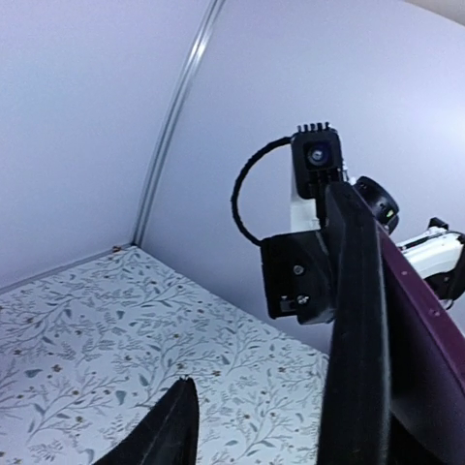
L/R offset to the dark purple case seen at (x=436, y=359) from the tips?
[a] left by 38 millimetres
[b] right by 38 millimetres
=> b
